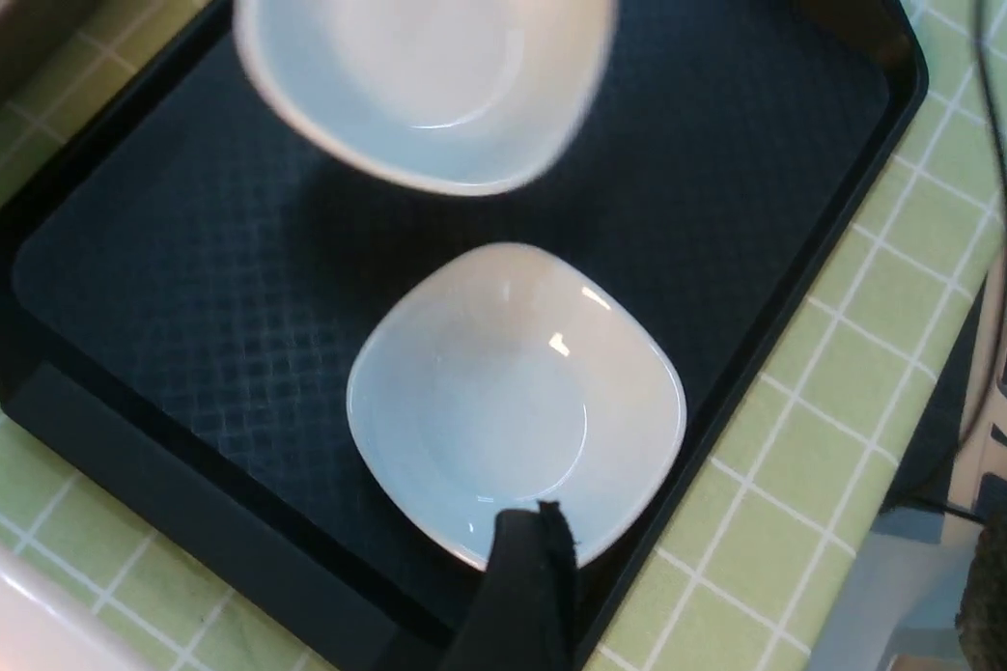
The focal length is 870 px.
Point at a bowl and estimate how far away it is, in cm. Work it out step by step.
Position in the image: (517, 404)
Endpoints: (402, 299), (628, 525)
Size in pixels = sqrt((628 - 402)^2 + (525 - 299)^2) = 320 px
Physical size: about 13.1 cm
Depth = focal length * physical size / size in pixels = 870 * 13.1 / 320 = 35.6 cm
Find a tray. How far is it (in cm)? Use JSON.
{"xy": [196, 262], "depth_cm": 38.7}
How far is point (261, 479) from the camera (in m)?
0.360
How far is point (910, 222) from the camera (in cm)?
43.3
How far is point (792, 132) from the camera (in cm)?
43.6
